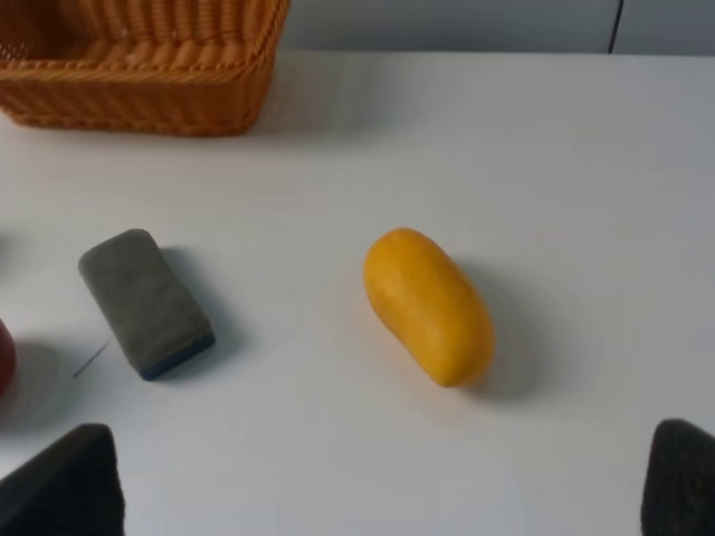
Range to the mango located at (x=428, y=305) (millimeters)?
roughly 392 millimeters
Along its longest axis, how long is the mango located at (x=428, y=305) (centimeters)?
roughly 10.6 centimeters
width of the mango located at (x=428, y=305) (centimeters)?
roughly 5.5 centimeters
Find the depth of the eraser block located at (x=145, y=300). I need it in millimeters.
roughly 444 millimeters
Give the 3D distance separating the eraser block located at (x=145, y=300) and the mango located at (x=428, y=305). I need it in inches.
roughly 7.3 inches
